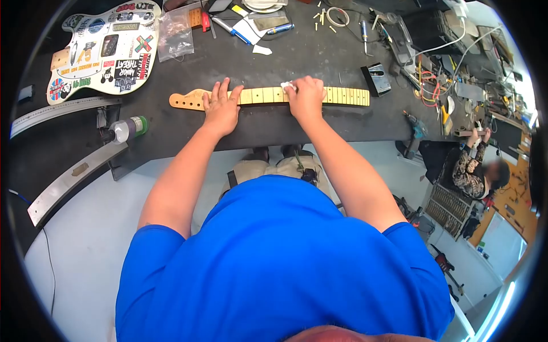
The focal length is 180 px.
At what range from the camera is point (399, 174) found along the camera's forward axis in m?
1.684

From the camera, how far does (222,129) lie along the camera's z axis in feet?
1.392

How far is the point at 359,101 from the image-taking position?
518 mm

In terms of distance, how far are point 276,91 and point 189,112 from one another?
0.276 m

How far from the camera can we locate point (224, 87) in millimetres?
443

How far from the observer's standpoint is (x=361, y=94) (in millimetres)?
514

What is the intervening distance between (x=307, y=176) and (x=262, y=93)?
0.987ft

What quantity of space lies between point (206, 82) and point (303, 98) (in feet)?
0.983

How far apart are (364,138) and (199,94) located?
0.599 metres

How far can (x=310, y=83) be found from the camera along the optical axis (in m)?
0.420

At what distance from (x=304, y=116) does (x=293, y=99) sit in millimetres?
70

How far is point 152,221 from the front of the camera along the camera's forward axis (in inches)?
8.80

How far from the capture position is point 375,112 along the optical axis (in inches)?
22.32

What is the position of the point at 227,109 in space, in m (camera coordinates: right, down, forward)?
(-0.134, -0.163, 0.438)

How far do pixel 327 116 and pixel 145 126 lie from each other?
2.016 ft

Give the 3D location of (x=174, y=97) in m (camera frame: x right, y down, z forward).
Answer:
(-0.320, -0.227, 0.443)

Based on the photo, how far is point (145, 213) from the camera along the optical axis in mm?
235

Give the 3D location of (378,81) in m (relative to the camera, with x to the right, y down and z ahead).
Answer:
(0.368, -0.323, 0.496)
